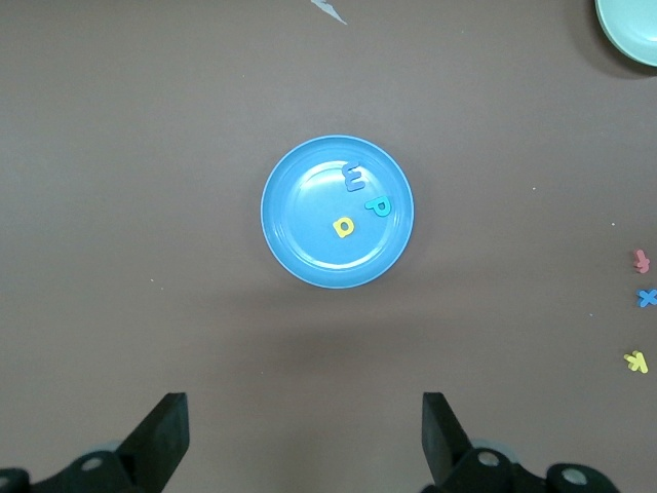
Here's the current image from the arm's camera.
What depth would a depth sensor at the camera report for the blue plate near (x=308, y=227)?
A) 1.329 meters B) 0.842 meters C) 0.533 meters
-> C) 0.533 meters
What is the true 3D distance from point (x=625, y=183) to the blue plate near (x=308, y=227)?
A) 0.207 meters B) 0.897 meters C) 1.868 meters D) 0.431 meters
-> D) 0.431 meters
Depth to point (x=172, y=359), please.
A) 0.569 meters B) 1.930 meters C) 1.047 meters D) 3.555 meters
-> A) 0.569 meters
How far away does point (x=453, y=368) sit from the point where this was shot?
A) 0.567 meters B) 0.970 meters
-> A) 0.567 meters
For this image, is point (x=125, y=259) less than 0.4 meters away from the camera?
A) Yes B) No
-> B) No
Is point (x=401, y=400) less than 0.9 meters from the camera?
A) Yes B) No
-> A) Yes
